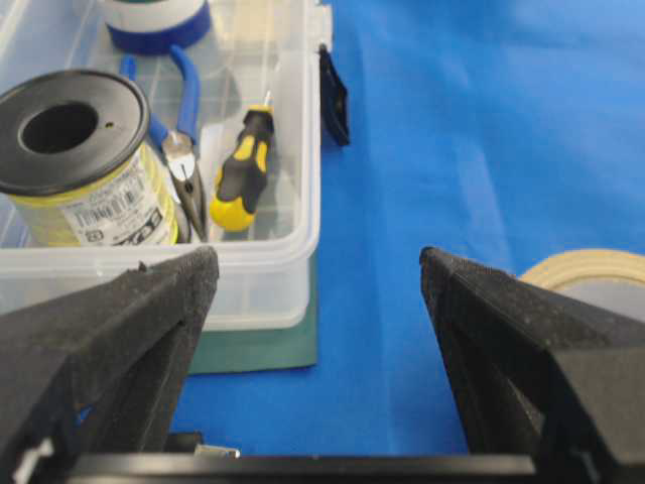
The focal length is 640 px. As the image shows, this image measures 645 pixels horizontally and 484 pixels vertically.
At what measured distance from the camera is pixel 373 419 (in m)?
0.29

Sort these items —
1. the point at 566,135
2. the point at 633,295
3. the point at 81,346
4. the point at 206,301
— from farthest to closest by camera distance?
the point at 566,135, the point at 633,295, the point at 206,301, the point at 81,346

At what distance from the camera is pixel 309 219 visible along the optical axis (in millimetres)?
266

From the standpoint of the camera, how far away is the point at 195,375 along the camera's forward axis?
308mm

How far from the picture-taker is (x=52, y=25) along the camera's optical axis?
412 millimetres

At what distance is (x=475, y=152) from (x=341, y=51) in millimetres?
128

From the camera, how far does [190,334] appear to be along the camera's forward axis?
148 millimetres

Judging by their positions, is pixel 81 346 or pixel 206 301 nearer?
pixel 81 346

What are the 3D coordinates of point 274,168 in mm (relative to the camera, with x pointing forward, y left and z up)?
(384, 22, 41)

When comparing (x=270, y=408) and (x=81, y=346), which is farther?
(x=270, y=408)

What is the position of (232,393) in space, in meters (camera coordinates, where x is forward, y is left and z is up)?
(0.302, 0.037, -0.073)

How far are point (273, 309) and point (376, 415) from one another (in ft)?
0.22

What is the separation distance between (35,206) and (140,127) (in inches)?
2.21

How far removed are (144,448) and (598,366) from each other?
0.08 m

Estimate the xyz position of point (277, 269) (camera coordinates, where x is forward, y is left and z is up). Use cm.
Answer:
(26.2, 1.4, -1.3)

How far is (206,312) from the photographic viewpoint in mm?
161

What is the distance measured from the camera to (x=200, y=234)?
350 millimetres

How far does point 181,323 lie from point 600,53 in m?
0.41

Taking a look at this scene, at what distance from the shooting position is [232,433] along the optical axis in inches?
11.43

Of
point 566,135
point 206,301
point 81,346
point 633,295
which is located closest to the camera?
point 81,346

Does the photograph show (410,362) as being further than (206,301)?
Yes

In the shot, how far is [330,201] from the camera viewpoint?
1.216 ft
